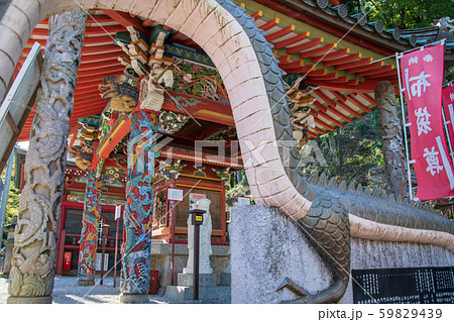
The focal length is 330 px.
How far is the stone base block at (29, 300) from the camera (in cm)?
236.0
